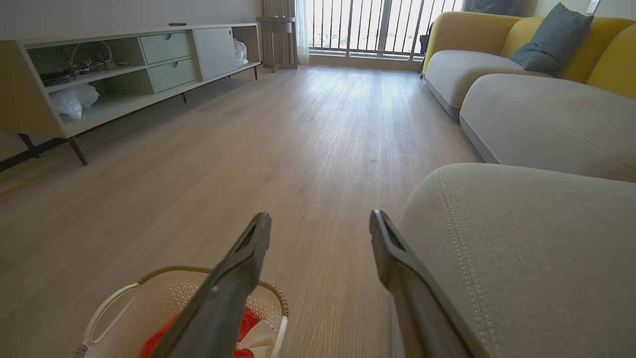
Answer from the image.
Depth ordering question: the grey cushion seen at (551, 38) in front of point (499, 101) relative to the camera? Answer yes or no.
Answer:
No
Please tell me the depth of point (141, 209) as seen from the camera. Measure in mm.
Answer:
Depth: 846 mm.
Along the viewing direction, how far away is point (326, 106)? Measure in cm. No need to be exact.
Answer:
I'd say 183 cm.
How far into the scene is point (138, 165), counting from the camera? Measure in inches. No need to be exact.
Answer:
Depth: 43 in.
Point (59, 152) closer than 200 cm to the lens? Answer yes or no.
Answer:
Yes
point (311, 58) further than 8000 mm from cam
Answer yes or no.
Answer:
No
